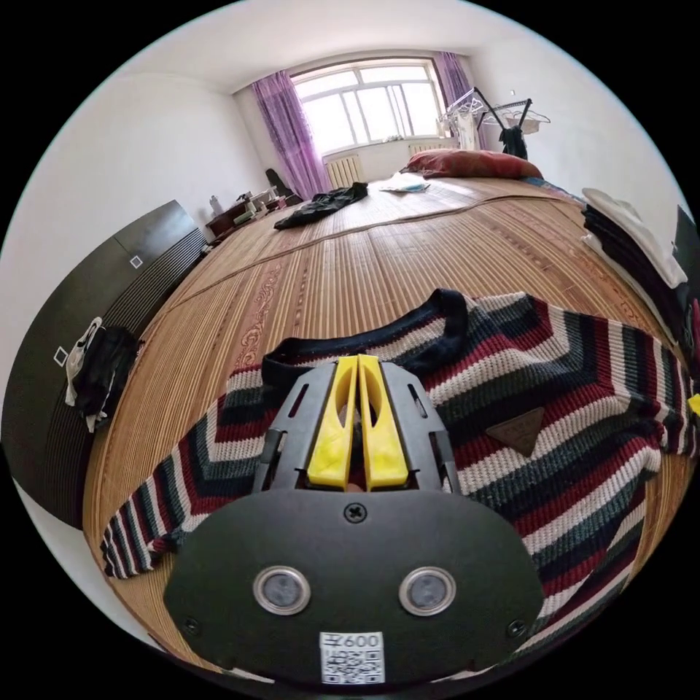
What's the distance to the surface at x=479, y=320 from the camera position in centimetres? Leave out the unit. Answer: 24
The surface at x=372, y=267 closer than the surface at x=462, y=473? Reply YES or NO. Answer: NO
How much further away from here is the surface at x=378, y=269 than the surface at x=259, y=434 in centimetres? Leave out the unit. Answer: 15
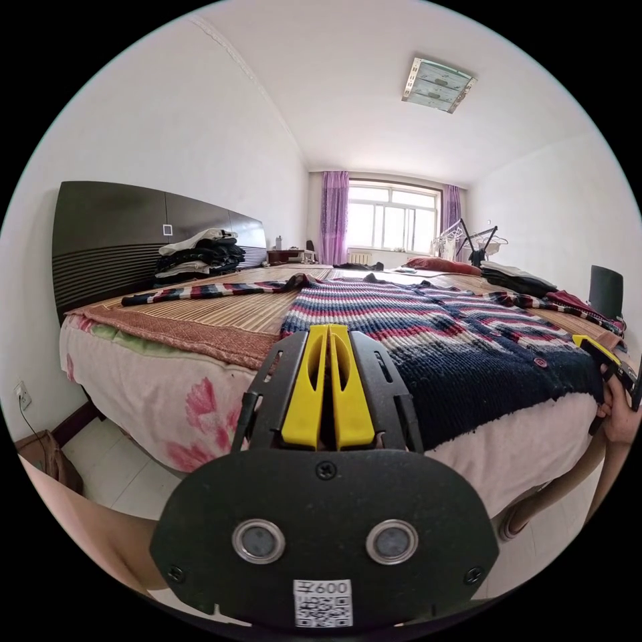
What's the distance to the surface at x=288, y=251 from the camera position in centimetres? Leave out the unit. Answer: 263
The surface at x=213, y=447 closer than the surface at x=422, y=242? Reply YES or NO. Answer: YES
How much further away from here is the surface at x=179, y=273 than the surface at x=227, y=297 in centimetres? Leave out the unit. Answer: 38
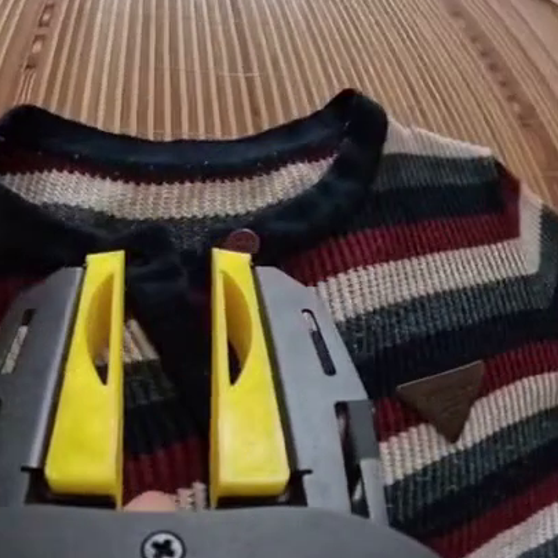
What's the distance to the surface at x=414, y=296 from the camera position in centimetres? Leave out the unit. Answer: 24
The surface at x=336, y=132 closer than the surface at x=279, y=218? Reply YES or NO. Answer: NO
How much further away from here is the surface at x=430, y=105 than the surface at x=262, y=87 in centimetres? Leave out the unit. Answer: 6
